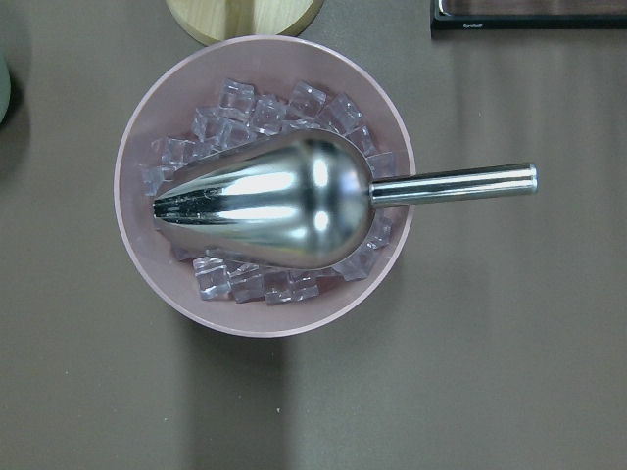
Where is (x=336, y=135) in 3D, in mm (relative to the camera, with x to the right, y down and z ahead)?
(14, -62, 288)

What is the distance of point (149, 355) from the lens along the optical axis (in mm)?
393

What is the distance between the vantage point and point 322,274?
33.4 centimetres

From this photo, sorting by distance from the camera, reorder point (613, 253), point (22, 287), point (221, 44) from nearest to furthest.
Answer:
point (221, 44), point (613, 253), point (22, 287)

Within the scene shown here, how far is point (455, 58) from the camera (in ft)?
1.27

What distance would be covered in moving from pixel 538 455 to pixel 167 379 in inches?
12.50

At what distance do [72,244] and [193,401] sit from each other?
0.17 metres

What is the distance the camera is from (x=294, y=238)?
0.29 metres

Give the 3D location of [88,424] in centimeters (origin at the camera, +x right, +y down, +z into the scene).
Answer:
(-19.7, 16.7, 39.4)

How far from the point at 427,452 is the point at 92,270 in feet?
1.07

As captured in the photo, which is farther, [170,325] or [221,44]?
[170,325]

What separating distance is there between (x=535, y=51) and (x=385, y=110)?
0.18 m

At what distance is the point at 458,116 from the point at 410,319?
0.18 m

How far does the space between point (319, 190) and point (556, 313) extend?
0.24 m

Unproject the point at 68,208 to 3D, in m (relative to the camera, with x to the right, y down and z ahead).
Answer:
(-0.219, -0.023, 0.403)

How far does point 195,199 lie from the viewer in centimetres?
30.1

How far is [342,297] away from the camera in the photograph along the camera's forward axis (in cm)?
31.1

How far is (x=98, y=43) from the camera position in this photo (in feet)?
1.34

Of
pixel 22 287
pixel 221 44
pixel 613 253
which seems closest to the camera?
pixel 221 44

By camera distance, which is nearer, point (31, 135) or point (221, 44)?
point (221, 44)

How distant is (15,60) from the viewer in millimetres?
411

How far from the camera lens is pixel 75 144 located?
405 millimetres

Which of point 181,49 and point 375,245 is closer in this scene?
point 375,245
